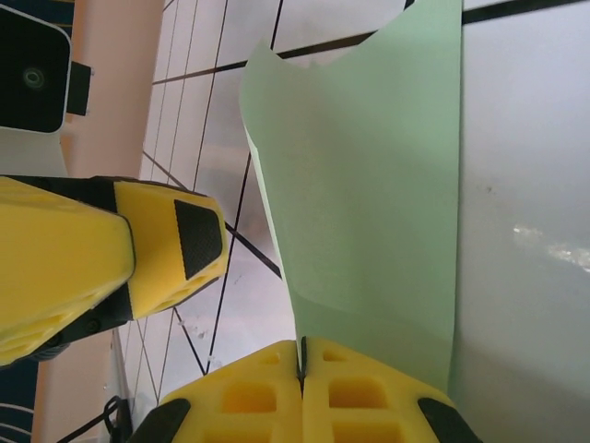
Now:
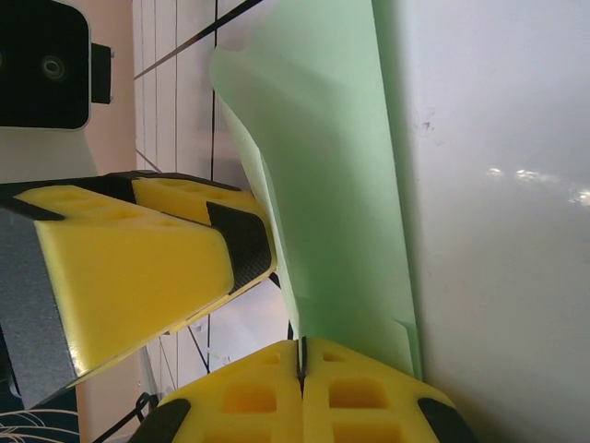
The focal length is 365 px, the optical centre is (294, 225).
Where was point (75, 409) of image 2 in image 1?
[31, 406]
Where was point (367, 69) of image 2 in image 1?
[436, 133]
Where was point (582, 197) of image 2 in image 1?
out of view
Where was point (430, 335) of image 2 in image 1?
[472, 362]
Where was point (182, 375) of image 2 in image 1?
[167, 382]
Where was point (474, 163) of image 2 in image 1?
[530, 227]
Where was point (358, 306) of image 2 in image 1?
[400, 332]
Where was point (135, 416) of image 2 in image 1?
[103, 421]
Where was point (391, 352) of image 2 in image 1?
[429, 374]
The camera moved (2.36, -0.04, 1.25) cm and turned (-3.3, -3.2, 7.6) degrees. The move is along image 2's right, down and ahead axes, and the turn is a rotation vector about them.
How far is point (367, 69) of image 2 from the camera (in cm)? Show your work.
Same point in image 1: (436, 133)
Lens distortion: small
Without the rotation = (436, 133) rotated by (3.3, 3.2, -7.6) degrees = (447, 88)
Parallax in x = 447 - 367 = 80 px
Pixels from centre = 447 - 294 = 153 px
Depth = (focal length * move right - pixels from centre * move ahead) / parallax = (365 * 2.36 - 153 * 1.25) / 80 = (861.4 - 191.25) / 80 = 670.15 / 80 = 8.4 cm
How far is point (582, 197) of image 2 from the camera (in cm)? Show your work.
Same point in image 1: out of view, so can't triangulate
Estimated depth ≈ 4.8 cm
